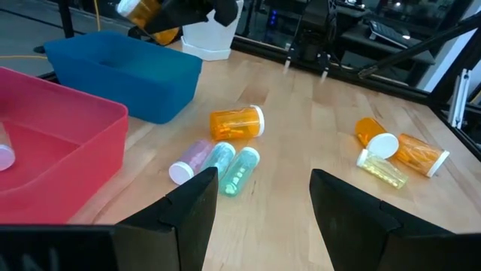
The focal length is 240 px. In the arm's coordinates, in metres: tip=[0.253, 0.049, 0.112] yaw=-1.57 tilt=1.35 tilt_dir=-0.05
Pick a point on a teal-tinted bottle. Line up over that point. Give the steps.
Teal-tinted bottle: at (239, 170)
Going straight down, the gripper lands: below the picture
Error right in the picture ≈ 0.009 m
Error up in the picture ≈ 0.133 m
Picture right, in the arm's axes = (cos(yaw), sin(yaw)) = (cos(-1.57), sin(-1.57)) = (0.001, -1.000)
Picture up, in the arm's axes = (-sin(yaw), cos(yaw)) = (1.000, 0.001)
Move = error right · picture right + error up · picture up = 0.009 · (0.001, -1.000) + 0.133 · (1.000, 0.001) = (0.133, -0.009) m
Target = tip + move = (0.253, 0.049) + (0.133, -0.009) = (0.386, 0.040) m
Length of the move = √(0.133² + (-0.009)²) = 0.133 m
Lined up before moving (within 0.02 m)? 0.133 ≥ 0.02, so no
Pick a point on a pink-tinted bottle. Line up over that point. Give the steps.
Pink-tinted bottle: at (192, 159)
Going straight down, the gripper lands: below the picture
Error right in the picture ≈ -0.045 m
Error up in the picture ≈ 0.133 m
Picture right, in the arm's axes = (cos(yaw), sin(yaw)) = (cos(-1.57), sin(-1.57)) = (0.001, -1.000)
Picture up, in the arm's axes = (-sin(yaw), cos(yaw)) = (1.000, 0.001)
Move = error right · picture right + error up · picture up = -0.045 · (0.001, -1.000) + 0.133 · (1.000, 0.001) = (0.133, 0.045) m
Target = tip + move = (0.253, 0.049) + (0.133, 0.045) = (0.386, 0.094) m
Length of the move = √(0.133² + 0.045²) = 0.140 m
Lined up before moving (within 0.02 m)? 0.140 ≥ 0.02, so no
